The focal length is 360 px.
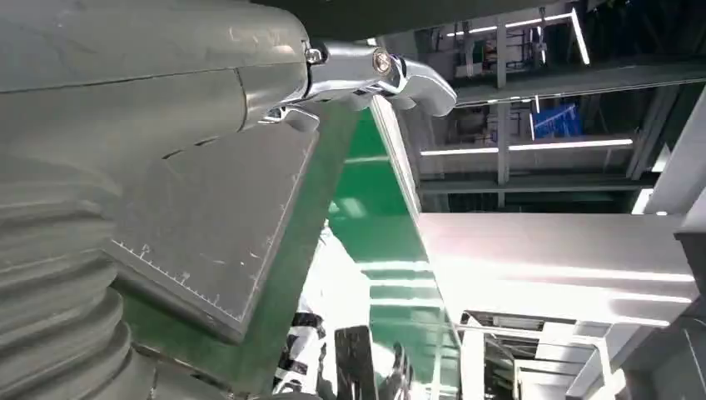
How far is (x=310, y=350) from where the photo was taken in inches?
20.67
